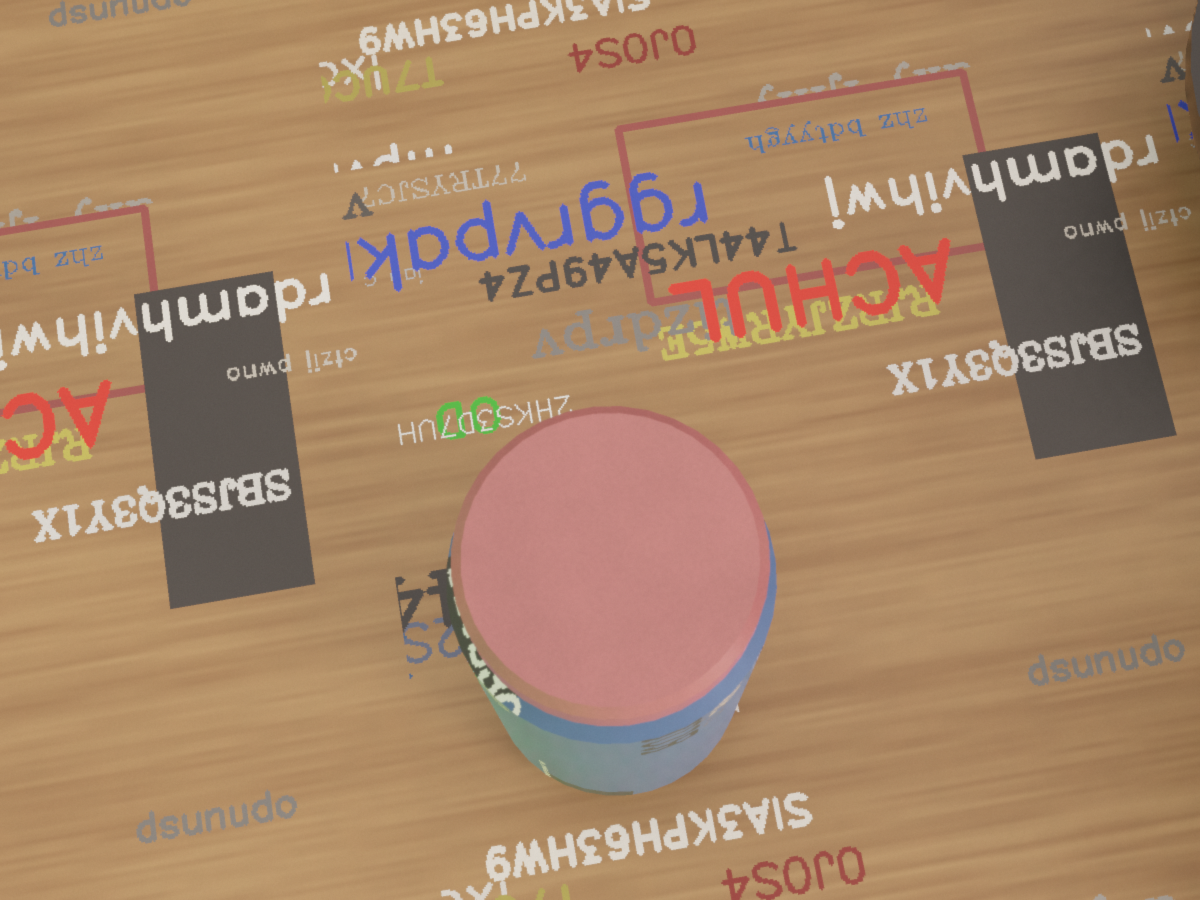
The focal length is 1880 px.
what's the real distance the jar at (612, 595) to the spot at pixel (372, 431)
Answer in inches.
about 7.2 in
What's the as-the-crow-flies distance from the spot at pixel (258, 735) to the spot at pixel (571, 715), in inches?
about 6.8 in
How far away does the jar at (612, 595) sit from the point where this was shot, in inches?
about 13.8 in
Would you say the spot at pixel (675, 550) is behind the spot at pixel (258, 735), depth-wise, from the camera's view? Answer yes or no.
no
